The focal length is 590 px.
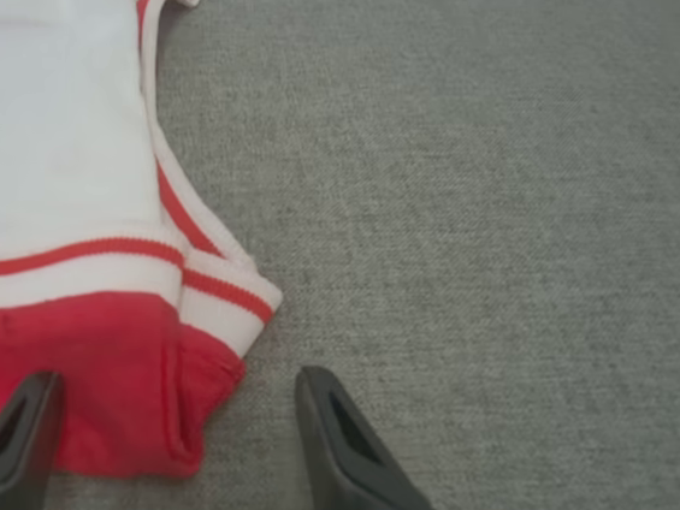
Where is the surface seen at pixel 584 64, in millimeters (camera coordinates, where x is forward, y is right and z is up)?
(206, 70, 54)

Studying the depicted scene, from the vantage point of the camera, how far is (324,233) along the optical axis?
13.8cm

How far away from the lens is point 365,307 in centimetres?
12.6

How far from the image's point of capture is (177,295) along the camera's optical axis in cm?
10.2

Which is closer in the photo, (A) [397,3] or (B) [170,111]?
(B) [170,111]

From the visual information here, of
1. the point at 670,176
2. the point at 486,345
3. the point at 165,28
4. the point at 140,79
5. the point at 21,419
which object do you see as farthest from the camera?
the point at 165,28

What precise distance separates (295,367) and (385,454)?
3.0 cm

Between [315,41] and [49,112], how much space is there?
0.09 meters

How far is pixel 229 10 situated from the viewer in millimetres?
206

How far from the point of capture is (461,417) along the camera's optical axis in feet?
0.37

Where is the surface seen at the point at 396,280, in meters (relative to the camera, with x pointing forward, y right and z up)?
(0.132, 0.012, -0.006)

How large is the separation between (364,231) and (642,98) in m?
0.10

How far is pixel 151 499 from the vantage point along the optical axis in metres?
0.09

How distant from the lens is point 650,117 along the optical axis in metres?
0.19

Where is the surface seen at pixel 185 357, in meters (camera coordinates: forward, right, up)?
(0.098, -0.026, -0.017)

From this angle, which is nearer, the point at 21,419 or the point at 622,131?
the point at 21,419

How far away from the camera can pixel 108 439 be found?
0.09 metres

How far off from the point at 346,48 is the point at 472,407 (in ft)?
0.40

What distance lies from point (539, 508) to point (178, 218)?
0.09m

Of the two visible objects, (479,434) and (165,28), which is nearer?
(479,434)

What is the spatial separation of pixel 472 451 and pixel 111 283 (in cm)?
7.0

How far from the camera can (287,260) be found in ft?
0.43

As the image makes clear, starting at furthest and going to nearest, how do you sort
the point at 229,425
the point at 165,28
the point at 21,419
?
the point at 165,28 → the point at 229,425 → the point at 21,419
